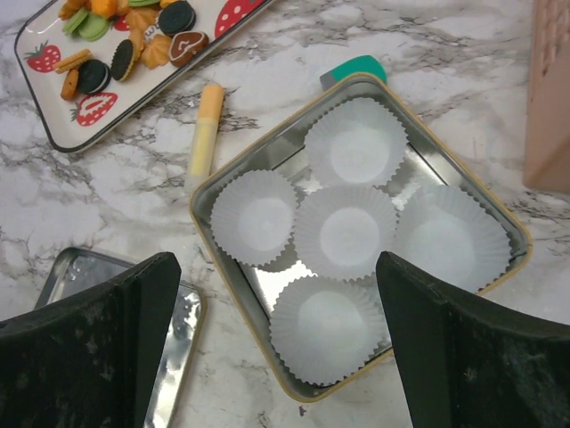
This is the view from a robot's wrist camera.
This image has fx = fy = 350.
- Depth to the tin @ [272, 156], please.
- about 30.8 cm
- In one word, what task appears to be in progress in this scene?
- Packing
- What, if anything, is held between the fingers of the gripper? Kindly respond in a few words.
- Nothing; the gripper is empty.
- camera to the point at [517, 28] distance pls
- about 30.4 cm
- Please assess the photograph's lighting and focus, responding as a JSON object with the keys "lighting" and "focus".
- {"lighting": "adequate", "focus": "slightly soft"}
